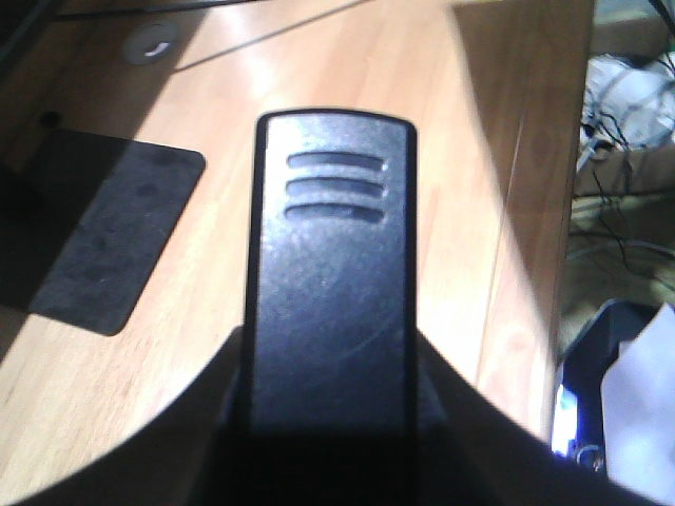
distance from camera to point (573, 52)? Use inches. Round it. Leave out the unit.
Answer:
17
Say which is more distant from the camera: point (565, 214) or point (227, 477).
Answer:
point (565, 214)
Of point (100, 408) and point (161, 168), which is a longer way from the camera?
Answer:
point (161, 168)
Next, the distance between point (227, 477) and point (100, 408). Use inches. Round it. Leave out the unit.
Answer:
15
